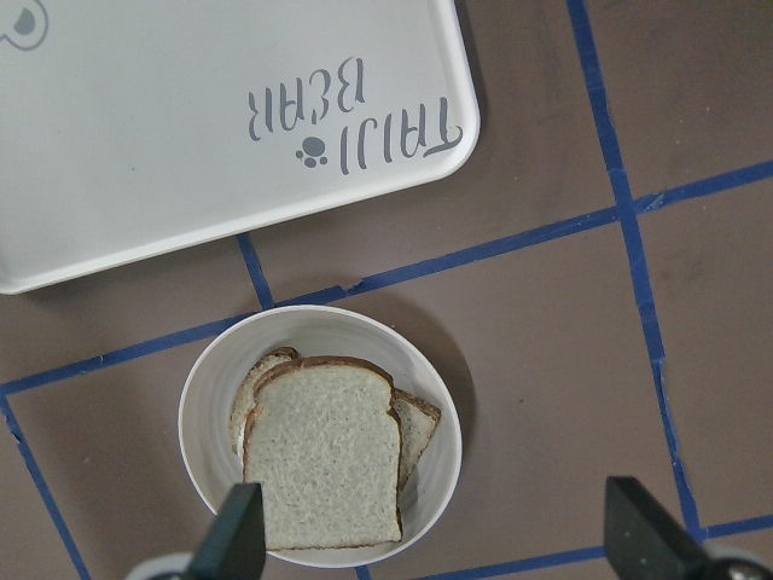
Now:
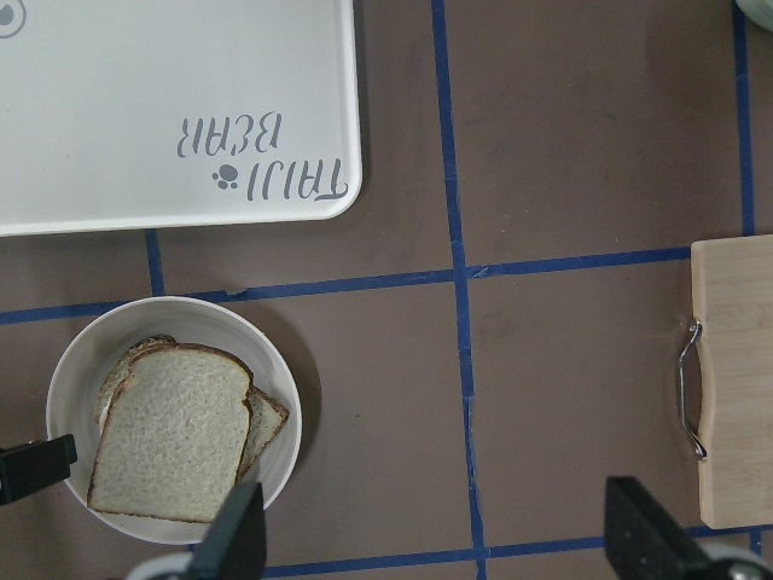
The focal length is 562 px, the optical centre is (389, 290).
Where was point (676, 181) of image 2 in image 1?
out of view
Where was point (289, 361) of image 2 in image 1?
[429, 355]
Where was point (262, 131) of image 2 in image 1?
[343, 84]
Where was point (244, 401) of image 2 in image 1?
[389, 411]
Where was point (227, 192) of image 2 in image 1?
[317, 170]
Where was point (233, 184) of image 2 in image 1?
[322, 159]
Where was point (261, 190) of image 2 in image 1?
[356, 158]
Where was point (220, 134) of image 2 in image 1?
[294, 102]
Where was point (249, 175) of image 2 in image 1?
[339, 144]
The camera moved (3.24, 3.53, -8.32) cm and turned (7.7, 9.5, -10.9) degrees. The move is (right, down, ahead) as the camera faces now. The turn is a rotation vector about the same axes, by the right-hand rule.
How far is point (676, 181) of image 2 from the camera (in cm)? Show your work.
In image 1: out of view, so can't triangulate
Depth by eye: about 45.1 cm
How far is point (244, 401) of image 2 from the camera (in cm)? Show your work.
In image 1: (389, 411)
Lens distortion: small
With the camera's turn undone = (389, 411) rotated by (-7.7, -9.5, 10.9) degrees = (262, 484)
Shift in y = 484 - 401 = 83 px
Pixels from centre = 484 - 290 = 194 px
Depth = (focal length * move down - pixels from centre * move ahead) / shift = (562 * 3.53 - 194 * (-8.32)) / 83 = (1983.86 - (-1614.08)) / 83 = 3597.94 / 83 = 43.3 cm
